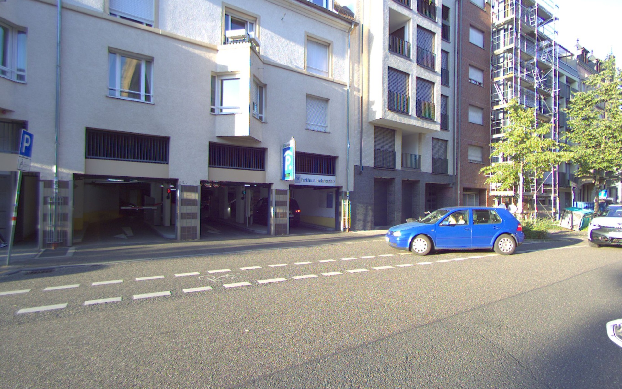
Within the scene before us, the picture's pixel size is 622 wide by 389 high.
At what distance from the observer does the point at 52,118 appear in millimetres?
10015

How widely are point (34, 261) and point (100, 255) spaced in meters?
1.38

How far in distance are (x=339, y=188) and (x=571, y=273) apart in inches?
431

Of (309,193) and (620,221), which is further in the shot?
(309,193)

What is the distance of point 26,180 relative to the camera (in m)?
12.8

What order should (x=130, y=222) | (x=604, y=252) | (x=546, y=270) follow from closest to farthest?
(x=546, y=270) < (x=604, y=252) < (x=130, y=222)

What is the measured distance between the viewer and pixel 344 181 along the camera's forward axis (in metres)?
16.6

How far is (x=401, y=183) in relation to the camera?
20071 mm

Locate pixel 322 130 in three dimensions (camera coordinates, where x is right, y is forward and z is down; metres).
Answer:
(0.47, 15.83, -3.16)

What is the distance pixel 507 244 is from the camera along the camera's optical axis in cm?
959

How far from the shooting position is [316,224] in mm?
17905

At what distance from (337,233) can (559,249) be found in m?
8.14

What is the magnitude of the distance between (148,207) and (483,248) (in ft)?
59.0

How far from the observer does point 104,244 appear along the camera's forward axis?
1044 cm

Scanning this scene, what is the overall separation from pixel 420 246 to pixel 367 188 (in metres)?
8.28

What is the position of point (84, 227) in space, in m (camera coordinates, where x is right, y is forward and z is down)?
(-10.56, 14.69, 1.36)

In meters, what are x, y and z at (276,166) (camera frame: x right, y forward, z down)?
(-1.65, 14.42, -1.32)

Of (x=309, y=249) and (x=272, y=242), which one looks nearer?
(x=309, y=249)

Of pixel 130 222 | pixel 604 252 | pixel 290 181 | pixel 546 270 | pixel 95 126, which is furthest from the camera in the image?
pixel 130 222

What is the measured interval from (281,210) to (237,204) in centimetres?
504

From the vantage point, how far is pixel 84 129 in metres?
10.7

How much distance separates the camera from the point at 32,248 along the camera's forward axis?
945 centimetres

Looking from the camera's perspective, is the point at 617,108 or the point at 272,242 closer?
the point at 272,242
